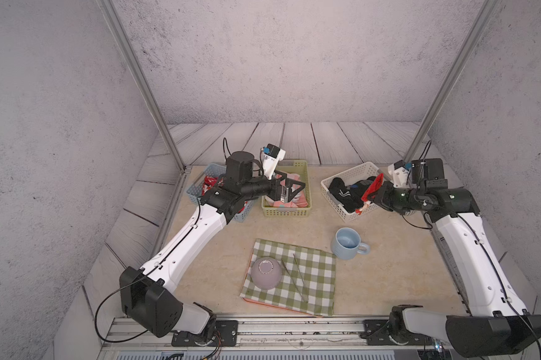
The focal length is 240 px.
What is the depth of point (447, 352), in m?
0.71
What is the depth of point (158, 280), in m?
0.41
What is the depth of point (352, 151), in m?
1.21
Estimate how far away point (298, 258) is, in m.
0.91
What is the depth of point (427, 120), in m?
1.04
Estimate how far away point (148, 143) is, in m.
0.98
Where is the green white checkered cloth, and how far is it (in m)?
(306, 284), 0.843 m
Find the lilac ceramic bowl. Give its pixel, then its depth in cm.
(266, 272), 80.7 cm
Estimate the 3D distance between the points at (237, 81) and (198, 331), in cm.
86.0
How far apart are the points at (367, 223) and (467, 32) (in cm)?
77.0
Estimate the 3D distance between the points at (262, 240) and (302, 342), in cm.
36.8
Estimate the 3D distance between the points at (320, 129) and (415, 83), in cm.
41.3
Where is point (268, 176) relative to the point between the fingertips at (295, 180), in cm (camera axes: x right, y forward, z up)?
-7.8, -7.5, 0.8
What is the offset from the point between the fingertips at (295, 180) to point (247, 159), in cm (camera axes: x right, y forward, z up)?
-12.6, -14.8, 4.9
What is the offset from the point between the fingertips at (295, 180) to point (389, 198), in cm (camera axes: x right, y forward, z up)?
24.9, -7.7, -5.2
